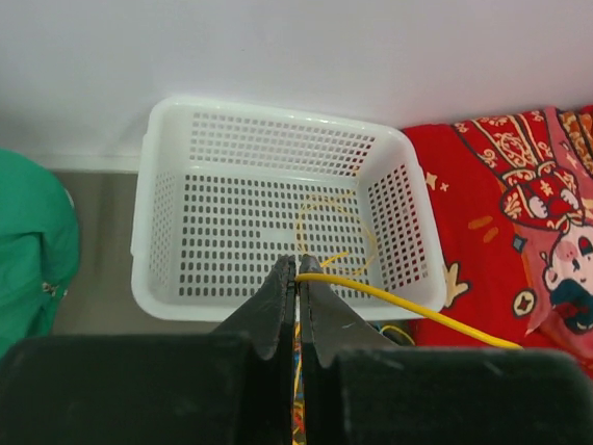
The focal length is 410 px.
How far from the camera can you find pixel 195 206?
0.539 m

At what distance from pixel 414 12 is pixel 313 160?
235 millimetres

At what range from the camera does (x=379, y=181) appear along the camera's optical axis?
0.598 meters

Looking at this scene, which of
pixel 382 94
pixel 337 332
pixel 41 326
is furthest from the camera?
pixel 382 94

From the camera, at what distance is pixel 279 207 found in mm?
575

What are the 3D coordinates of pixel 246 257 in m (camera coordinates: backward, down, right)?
(-0.533, 0.045, -0.066)

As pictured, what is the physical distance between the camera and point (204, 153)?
54.9cm

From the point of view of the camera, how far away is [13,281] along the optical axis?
347 mm

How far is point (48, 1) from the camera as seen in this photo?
0.347m

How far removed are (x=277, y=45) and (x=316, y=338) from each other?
1.360ft

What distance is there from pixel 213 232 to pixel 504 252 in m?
0.362

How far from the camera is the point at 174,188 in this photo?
526 millimetres

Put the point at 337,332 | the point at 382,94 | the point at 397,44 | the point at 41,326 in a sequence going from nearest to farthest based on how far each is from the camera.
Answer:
the point at 337,332, the point at 41,326, the point at 397,44, the point at 382,94

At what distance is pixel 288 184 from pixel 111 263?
0.259m

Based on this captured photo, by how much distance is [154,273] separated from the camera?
41.9 cm

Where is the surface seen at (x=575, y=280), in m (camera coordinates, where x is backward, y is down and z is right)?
(-0.487, 0.070, 0.337)

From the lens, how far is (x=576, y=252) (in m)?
0.490

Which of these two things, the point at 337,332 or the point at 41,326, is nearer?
the point at 337,332

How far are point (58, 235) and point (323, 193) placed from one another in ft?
1.144

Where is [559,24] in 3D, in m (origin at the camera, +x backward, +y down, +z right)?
(-0.463, -0.230, 0.305)

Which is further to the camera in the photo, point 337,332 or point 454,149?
point 454,149

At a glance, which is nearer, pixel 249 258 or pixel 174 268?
pixel 174 268

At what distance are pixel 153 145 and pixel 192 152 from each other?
0.099 metres
